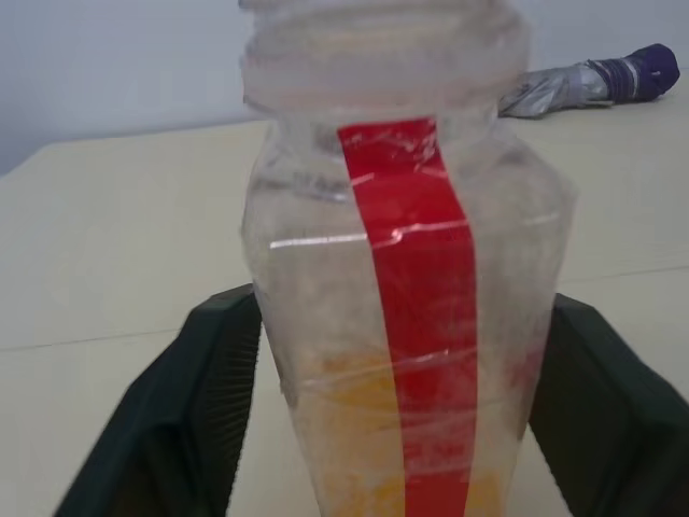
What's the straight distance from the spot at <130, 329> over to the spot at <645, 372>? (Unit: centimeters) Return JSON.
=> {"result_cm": 24.0}
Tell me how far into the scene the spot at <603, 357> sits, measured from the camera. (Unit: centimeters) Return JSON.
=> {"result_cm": 6.5}
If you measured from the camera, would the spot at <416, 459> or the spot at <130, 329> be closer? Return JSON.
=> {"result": "spot at <416, 459>"}
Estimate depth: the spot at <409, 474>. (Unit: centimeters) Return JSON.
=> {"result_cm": 7.2}
